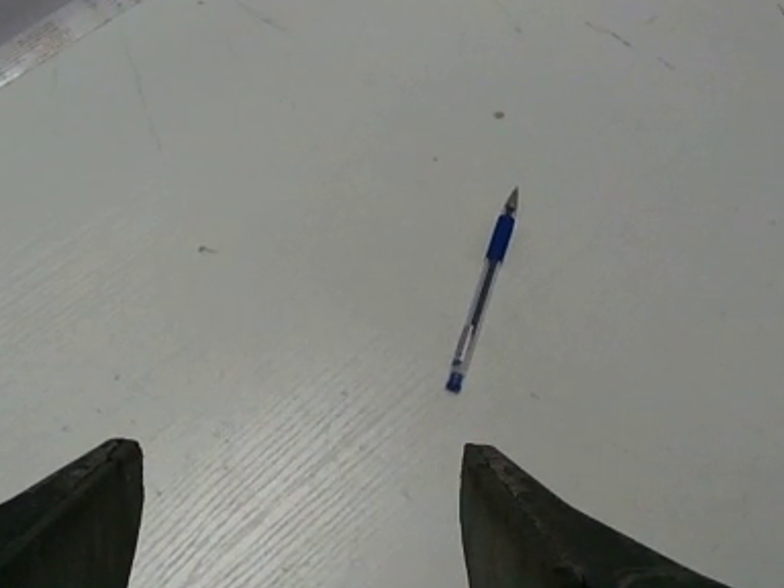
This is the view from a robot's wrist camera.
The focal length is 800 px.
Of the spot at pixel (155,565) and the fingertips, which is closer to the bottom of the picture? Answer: The spot at pixel (155,565) is nearer the bottom of the picture than the fingertips.
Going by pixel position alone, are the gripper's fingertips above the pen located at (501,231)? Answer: No.
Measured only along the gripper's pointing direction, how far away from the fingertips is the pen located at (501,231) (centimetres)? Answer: In the gripper's forward direction, the gap from the tips to the pen located at (501,231) measures 27.9cm.
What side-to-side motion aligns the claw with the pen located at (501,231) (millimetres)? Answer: The lateral move that lines the hand up with the pen located at (501,231) is 106mm to the right.
